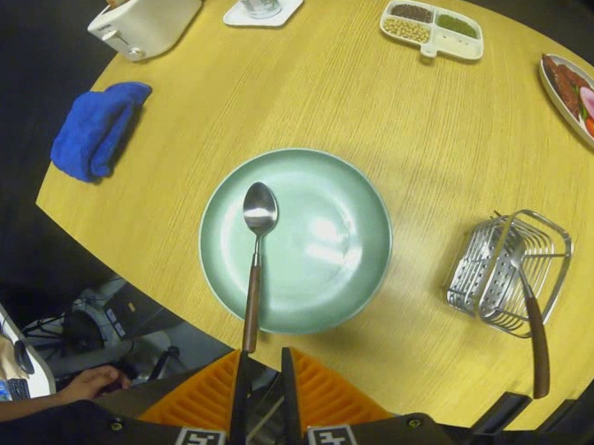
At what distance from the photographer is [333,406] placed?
0.278 ft

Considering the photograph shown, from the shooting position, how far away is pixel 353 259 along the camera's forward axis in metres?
0.277

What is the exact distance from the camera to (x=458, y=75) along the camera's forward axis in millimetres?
282

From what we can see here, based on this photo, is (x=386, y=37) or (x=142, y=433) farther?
(x=386, y=37)

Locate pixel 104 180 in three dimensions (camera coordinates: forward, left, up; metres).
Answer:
(0.373, 0.292, 0.081)

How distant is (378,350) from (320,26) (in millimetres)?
487

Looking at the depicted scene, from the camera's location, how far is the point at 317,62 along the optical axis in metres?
0.326

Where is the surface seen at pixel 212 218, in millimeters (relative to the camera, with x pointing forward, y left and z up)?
(295, 89, 5)

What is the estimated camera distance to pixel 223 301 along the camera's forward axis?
0.910 feet

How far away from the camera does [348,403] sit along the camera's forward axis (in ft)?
0.283

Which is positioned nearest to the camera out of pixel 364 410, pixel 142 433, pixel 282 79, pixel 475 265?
pixel 142 433

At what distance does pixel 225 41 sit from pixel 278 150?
0.275m

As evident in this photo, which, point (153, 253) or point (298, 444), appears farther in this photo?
point (153, 253)

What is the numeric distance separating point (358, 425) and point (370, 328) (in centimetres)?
21.9

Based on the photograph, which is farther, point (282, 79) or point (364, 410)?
point (282, 79)

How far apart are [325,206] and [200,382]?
22.6 cm

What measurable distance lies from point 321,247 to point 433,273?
118mm

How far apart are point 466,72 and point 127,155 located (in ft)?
1.614

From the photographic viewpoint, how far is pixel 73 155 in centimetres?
31.4

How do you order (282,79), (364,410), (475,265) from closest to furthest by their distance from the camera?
(364,410)
(475,265)
(282,79)

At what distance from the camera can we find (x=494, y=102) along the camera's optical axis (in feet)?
0.877

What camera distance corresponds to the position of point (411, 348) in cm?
25.8

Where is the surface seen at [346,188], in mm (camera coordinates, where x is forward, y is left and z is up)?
(287, -50, 39)
